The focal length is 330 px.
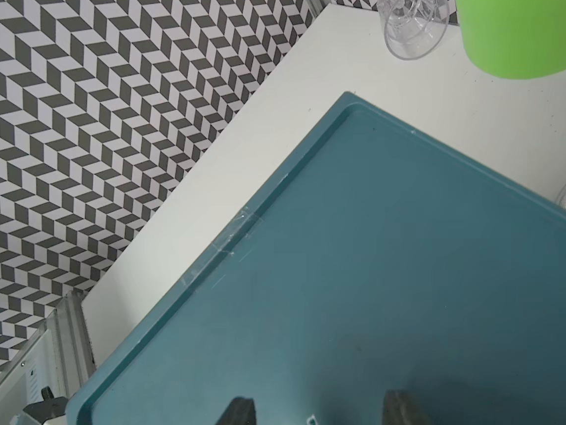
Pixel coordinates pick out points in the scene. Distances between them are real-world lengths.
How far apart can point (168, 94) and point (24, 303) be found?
0.493 m

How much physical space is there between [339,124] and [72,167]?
61.6 cm

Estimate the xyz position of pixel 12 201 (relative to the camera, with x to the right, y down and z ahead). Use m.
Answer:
(-0.474, -0.018, 0.586)

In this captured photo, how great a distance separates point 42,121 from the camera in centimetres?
56.0

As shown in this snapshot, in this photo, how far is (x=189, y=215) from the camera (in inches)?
24.47

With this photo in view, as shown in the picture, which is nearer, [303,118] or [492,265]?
[492,265]

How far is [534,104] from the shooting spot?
1.179 ft

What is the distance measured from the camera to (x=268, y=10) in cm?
70.4

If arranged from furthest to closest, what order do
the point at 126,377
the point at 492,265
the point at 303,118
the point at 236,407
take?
the point at 303,118, the point at 126,377, the point at 492,265, the point at 236,407

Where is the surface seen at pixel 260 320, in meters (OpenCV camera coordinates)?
(-0.009, 0.042, 0.139)

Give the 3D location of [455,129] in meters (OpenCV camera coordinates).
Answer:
(0.205, -0.091, 0.392)

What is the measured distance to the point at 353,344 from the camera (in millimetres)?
122

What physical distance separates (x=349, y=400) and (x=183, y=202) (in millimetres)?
586

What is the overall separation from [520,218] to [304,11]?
77.7cm

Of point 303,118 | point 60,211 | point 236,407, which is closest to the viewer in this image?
point 236,407

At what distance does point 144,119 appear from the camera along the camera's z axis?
653 millimetres

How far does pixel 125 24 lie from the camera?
0.566m

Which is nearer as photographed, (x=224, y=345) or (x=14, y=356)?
(x=224, y=345)

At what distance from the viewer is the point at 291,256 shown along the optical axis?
0.147 m

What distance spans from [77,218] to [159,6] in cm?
40.7

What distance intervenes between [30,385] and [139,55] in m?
0.608

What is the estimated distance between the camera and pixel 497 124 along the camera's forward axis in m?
0.370

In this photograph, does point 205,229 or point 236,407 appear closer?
point 236,407
